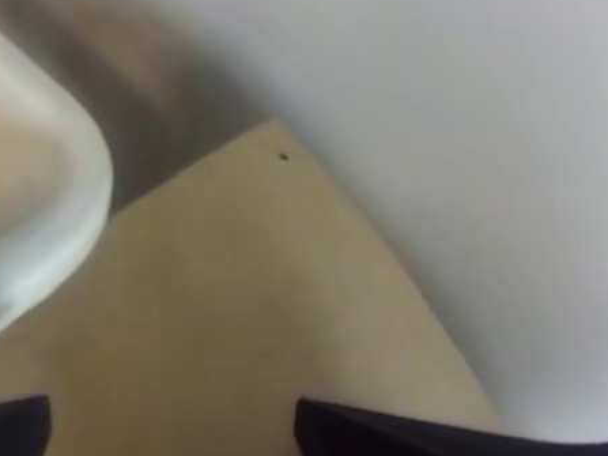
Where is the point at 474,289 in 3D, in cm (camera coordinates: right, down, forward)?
(16.2, 5.1, 41.8)

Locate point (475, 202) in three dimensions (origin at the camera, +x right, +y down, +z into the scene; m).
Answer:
(0.149, -0.025, 0.387)

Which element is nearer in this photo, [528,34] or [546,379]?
[528,34]

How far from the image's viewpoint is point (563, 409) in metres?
0.418

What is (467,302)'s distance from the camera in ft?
1.395

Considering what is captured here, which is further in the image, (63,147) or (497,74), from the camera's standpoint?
(497,74)

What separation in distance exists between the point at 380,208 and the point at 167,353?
0.971ft

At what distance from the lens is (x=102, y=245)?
0.539 feet

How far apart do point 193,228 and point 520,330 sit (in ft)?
1.135

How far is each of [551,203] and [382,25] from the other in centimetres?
19.5

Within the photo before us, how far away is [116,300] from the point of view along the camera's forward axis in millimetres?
157

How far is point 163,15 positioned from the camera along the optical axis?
418mm

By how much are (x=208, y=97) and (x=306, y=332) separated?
29.9cm

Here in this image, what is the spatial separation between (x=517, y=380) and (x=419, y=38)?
32.9cm

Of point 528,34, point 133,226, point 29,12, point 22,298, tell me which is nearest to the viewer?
point 22,298

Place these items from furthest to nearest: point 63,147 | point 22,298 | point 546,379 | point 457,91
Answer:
1. point 546,379
2. point 457,91
3. point 63,147
4. point 22,298

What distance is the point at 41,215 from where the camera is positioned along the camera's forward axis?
0.128 m

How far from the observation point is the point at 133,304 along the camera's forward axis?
0.529 feet

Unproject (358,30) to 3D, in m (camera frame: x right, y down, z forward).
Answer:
(0.053, -0.161, 0.363)

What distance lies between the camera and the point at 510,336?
0.418 meters

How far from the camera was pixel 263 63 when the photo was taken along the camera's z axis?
407 millimetres

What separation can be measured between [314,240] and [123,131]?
336 mm

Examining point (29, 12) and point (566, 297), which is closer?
point (566, 297)
